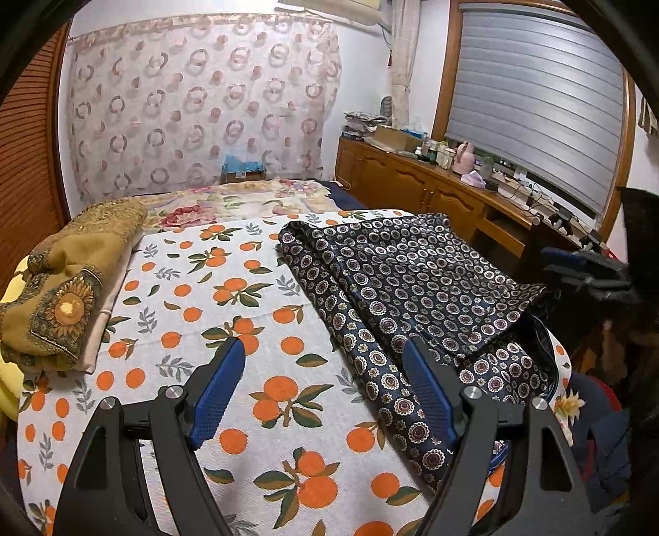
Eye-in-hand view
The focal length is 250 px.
From where this photo was taken, how far away is the floral bedspread located at <246, 198>?
109.0 centimetres
From where this photo was taken, how far away is the surface at <466, 83>?
121.6 centimetres
From where this photo was taken, how far away is the orange-print cloth located at <205, 313>?
22.9 centimetres
From where this photo was taken, how far away is the surface at <351, 351>?
20.4 centimetres
From where this photo was taken, how far away is the surface at <346, 149>?
197.5 centimetres
From where this photo was taken, how far away is the surface at <456, 186>?
120.6 centimetres
am i right that the surface at <215, 441> is further from camera than the surface at <365, 105>
no
If I'm looking through this camera, how far away is the surface at <281, 222>?
38.8 centimetres
